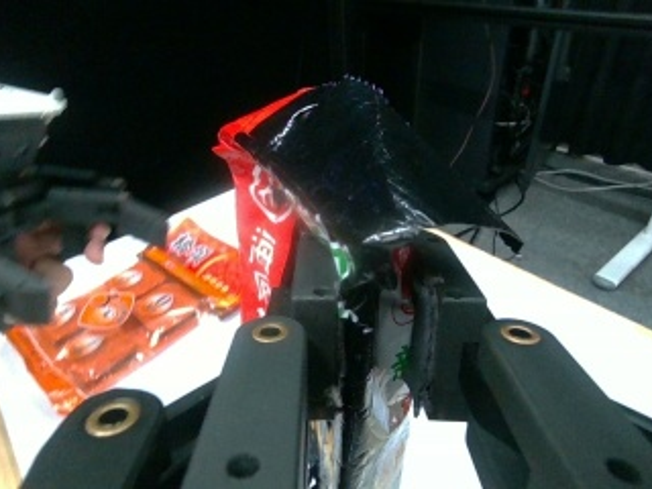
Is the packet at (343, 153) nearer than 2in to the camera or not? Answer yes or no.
No

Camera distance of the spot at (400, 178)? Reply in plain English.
Depth: 3.5in.

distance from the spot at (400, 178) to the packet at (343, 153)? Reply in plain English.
Roughly 0.5in.

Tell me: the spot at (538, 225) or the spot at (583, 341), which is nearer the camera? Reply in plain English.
That would be the spot at (583, 341).

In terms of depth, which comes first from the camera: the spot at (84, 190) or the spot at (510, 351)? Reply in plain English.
The spot at (510, 351) is nearer.

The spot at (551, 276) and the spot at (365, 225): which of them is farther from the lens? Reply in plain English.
I think the spot at (551, 276).

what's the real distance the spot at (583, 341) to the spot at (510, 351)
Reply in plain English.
They're about 17.4in apart.

